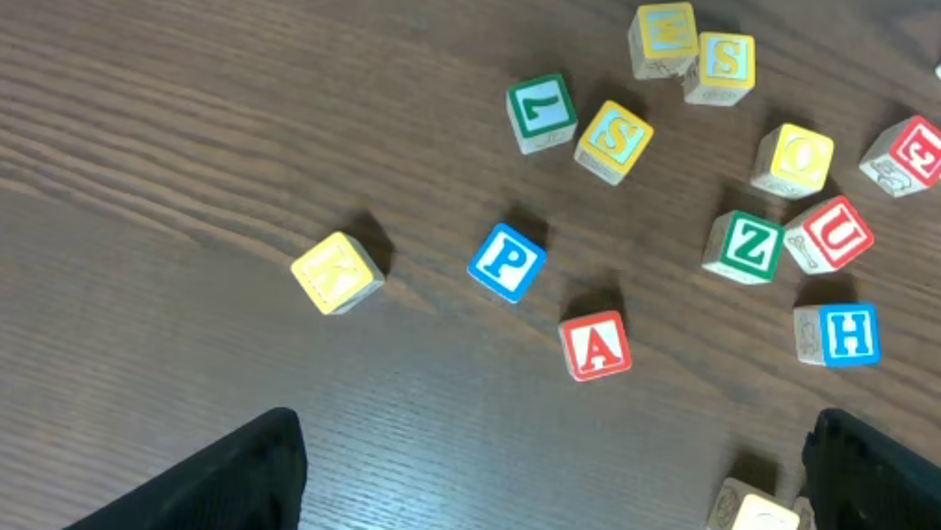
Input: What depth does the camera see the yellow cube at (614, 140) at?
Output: approx. 31 cm
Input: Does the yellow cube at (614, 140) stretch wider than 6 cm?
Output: no
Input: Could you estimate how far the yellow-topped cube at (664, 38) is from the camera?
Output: approx. 32 cm
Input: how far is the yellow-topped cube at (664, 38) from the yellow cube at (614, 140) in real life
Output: approx. 6 cm
